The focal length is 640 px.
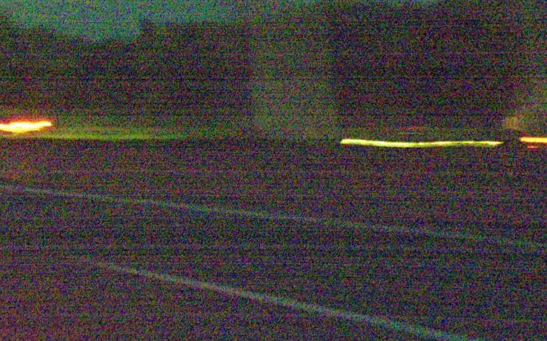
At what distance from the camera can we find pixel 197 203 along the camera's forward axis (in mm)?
10960

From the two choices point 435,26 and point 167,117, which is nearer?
point 435,26

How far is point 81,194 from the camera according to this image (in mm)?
12266

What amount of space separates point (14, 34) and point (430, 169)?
55.2m

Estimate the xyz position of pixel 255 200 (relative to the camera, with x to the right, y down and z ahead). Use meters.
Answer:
(-0.33, 0.50, 11.16)

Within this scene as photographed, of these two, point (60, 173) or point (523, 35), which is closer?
point (60, 173)

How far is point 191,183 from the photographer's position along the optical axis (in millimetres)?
12008

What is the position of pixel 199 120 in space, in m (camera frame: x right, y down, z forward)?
(-5.05, -3.25, 42.40)

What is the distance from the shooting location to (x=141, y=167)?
12864mm

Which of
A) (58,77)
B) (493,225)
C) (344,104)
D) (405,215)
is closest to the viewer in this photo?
(493,225)

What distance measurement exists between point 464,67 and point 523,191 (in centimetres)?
2794

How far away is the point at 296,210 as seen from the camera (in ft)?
33.1

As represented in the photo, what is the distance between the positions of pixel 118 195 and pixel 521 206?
6843 mm

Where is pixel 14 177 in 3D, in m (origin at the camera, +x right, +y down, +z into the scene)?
(-6.41, 0.19, 15.12)

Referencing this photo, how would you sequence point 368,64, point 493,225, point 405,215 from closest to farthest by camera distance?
point 493,225
point 405,215
point 368,64

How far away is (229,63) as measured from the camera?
41736mm

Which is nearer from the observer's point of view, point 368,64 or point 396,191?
point 396,191

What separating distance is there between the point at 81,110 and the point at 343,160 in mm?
45273

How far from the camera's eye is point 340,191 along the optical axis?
10321 mm

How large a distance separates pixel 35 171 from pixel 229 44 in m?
29.7

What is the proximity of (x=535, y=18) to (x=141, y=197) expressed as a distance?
78.1ft

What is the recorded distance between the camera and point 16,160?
1531 centimetres

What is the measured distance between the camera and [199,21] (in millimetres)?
55726
